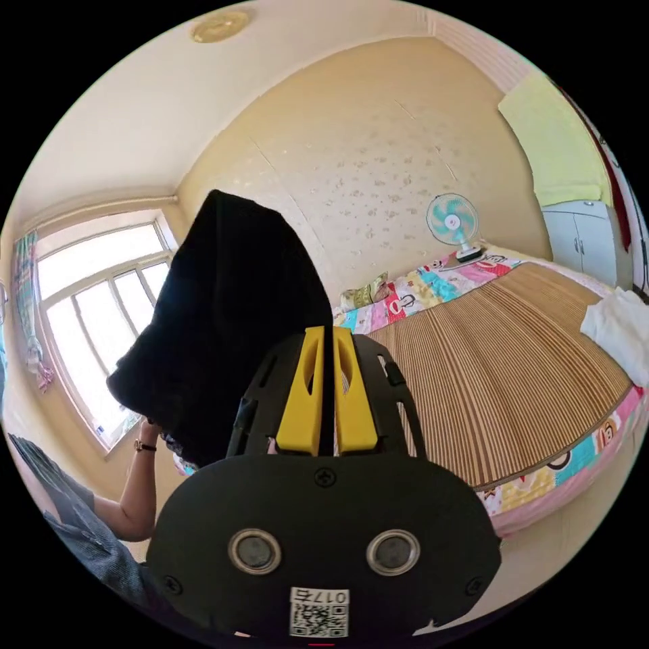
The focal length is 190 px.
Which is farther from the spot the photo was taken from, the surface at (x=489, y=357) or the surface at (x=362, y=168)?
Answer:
The surface at (x=362, y=168).
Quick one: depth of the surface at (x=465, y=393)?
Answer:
37.8 cm.
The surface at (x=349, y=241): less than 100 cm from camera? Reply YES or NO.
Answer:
NO.
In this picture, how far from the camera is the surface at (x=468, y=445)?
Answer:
27.5 cm.
